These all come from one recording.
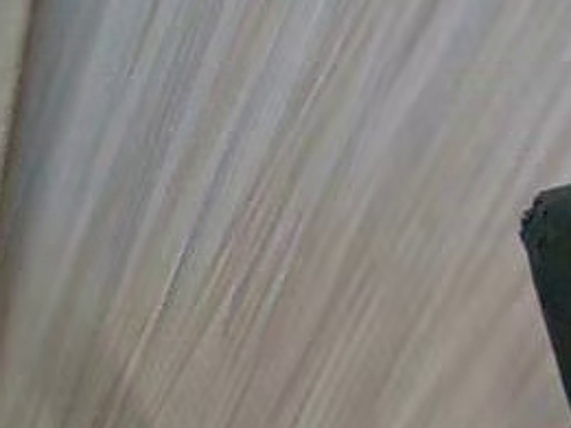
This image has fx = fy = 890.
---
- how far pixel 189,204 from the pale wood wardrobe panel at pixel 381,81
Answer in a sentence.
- distance from pixel 189,204 to the pale wood wardrobe panel at pixel 381,81 is roughly 34 millimetres
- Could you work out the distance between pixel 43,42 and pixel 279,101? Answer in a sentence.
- Going straight from pixel 43,42 to pixel 279,101 covers 33 millimetres.
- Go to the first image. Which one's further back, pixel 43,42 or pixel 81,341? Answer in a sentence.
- In terms of distance to the camera, between pixel 43,42 and pixel 81,341 the larger belongs to pixel 81,341.
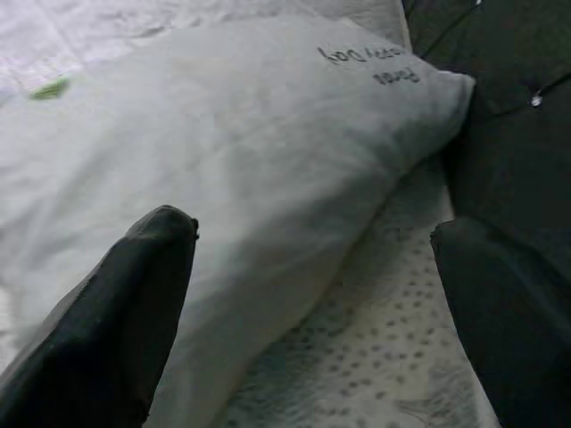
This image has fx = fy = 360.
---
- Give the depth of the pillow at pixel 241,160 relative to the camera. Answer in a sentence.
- The pillow at pixel 241,160 lies at roughly 269 millimetres from the camera.
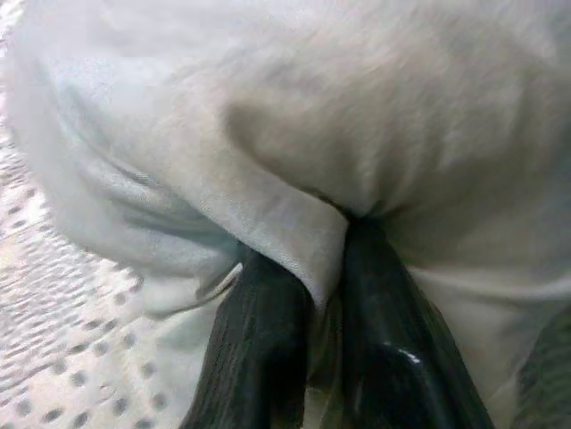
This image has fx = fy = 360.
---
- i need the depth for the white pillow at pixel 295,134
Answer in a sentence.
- The distance from the camera to the white pillow at pixel 295,134 is 67 millimetres.
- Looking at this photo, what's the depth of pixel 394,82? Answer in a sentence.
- Pixel 394,82 is at a depth of 68 millimetres.
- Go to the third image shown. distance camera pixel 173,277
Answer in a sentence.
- The z-distance from the camera to pixel 173,277 is 100 millimetres.
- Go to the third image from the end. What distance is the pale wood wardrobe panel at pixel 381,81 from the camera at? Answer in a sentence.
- From where the picture was taken, the pale wood wardrobe panel at pixel 381,81 is about 124 millimetres away.
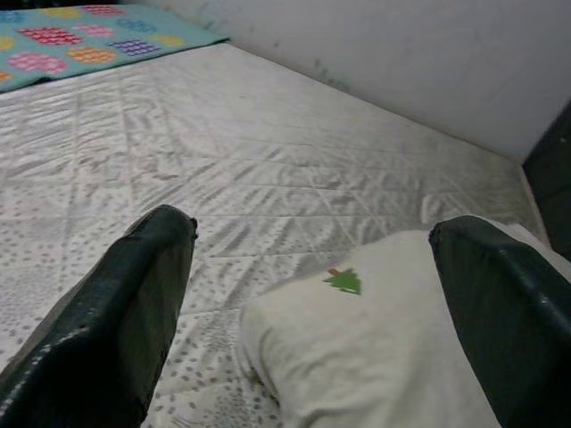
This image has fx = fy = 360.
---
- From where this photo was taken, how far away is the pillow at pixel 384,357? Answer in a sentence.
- The distance from the camera to the pillow at pixel 384,357 is 335 millimetres.
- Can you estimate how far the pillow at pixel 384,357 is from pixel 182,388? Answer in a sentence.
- The actual distance between pixel 182,388 and the pillow at pixel 384,357 is close to 222 millimetres.
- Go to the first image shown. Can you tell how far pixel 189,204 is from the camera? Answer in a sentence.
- The depth of pixel 189,204 is 135 millimetres.
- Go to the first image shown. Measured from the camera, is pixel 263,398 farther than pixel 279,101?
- yes
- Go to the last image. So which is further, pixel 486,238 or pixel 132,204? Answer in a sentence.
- Between pixel 486,238 and pixel 132,204, the object deeper in the scene is pixel 132,204.
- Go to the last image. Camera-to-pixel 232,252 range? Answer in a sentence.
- Seen from the camera, pixel 232,252 lies at a depth of 578 millimetres.
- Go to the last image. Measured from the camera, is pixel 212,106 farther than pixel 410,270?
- yes
